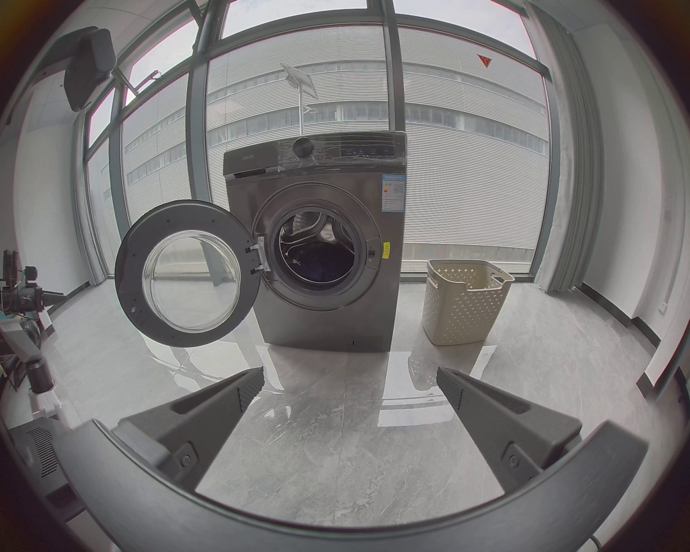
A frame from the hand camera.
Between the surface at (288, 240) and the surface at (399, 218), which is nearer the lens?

surface at (399, 218)

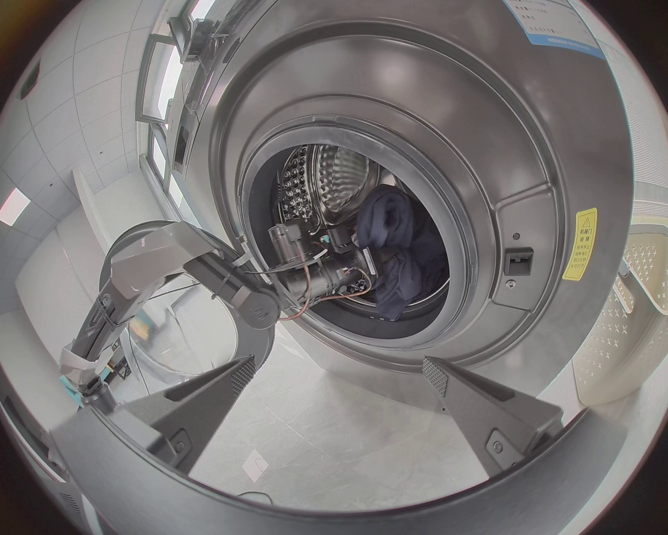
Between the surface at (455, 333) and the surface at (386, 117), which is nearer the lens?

surface at (386, 117)

